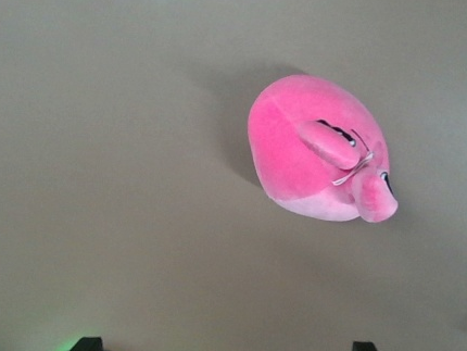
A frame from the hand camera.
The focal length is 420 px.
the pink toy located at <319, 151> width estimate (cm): 14
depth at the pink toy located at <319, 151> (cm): 38
